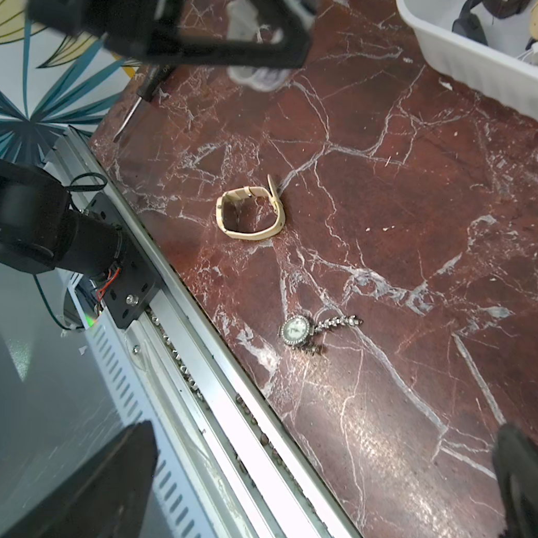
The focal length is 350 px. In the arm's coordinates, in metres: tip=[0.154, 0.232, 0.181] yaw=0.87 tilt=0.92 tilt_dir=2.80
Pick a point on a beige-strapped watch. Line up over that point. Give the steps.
Beige-strapped watch: pixel (234, 196)
Spot straight below the gripper: (423, 410)
Gap right in the image ≈ -0.169 m
Gap up in the image ≈ 0.185 m
Image right, in the arm's axes = (cos(yaw), sin(yaw)) = (cos(0.87), sin(0.87)) = (0.645, 0.764)
Image up, in the arm's axes = (-sin(yaw), cos(yaw)) = (-0.764, 0.645)
Move = gap right × image right + gap up × image up = -0.169 × (0.645, 0.764) + 0.185 × (-0.764, 0.645) = (-0.250, -0.010) m
Target = tip + move = (0.154, 0.232) + (-0.250, -0.010) = (-0.096, 0.222) m
Length of the move = √((-0.250)² + (-0.010)²) = 0.250 m
Lined up already (within 0.02 m)? 0.250 ≥ 0.02, so no
